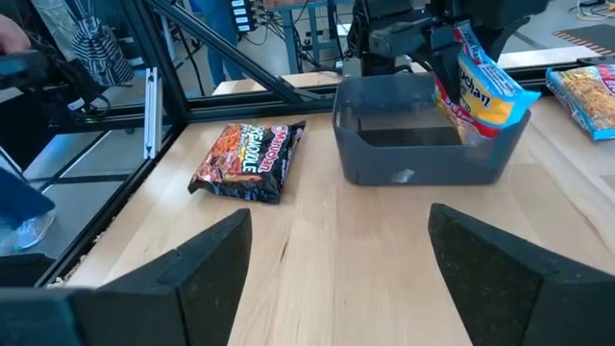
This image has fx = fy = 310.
**For a narrow frame that holds only half the photo, right or left, which half should go in so the part of the dark bin at (x=410, y=133) is included? Return JSON.**
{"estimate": "right"}

**If the dark bin at (x=410, y=133) were slid sideways to the farther side edge of the photo, which edge would it reach, left or right? Return JSON.**
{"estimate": "left"}

